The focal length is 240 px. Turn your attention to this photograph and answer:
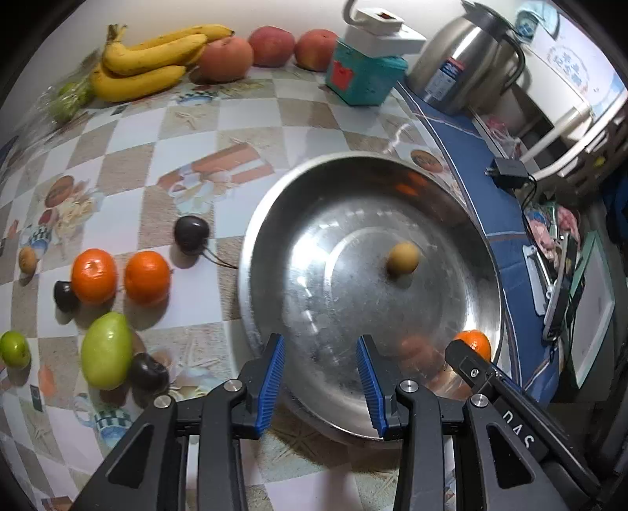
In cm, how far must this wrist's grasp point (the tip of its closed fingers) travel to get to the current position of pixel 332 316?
4.2

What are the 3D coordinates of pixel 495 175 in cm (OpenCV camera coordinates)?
(29.6, -17.0, 29.5)

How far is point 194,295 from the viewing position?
150 millimetres

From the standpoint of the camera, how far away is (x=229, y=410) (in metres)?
0.063

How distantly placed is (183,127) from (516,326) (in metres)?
0.446

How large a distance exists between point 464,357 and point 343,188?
0.521ft

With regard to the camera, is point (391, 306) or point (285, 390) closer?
point (285, 390)

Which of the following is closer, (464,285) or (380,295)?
(380,295)

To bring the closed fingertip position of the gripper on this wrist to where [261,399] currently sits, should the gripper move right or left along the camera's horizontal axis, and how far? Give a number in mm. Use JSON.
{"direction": "left", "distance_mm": 19}

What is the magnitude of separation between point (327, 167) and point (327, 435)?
0.603 feet

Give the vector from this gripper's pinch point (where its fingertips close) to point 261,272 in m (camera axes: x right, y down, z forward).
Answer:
(-0.034, -0.038, 0.013)

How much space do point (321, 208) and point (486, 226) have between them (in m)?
0.230

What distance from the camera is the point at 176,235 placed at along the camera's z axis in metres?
0.141

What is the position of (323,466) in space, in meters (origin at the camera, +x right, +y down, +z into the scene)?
(0.004, 0.137, 0.135)

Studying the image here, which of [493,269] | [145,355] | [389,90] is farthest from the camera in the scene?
[389,90]

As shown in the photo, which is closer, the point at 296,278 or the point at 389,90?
the point at 296,278

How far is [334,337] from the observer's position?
167 millimetres

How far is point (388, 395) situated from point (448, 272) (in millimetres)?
181

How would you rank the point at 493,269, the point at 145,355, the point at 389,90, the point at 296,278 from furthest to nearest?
the point at 389,90 > the point at 493,269 > the point at 296,278 > the point at 145,355

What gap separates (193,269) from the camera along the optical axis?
6.09 inches

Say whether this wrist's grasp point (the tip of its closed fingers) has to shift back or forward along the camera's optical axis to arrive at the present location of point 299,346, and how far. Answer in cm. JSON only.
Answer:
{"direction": "forward", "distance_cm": 2.7}

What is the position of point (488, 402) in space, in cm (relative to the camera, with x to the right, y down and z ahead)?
(6.0, 4.4, 6.1)

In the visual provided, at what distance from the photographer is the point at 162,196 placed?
0.162 metres

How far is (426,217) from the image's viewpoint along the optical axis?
8.56 inches

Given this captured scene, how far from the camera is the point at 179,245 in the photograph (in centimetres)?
14.2

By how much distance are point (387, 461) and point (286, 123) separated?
0.327m

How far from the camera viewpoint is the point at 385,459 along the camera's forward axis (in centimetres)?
14.5
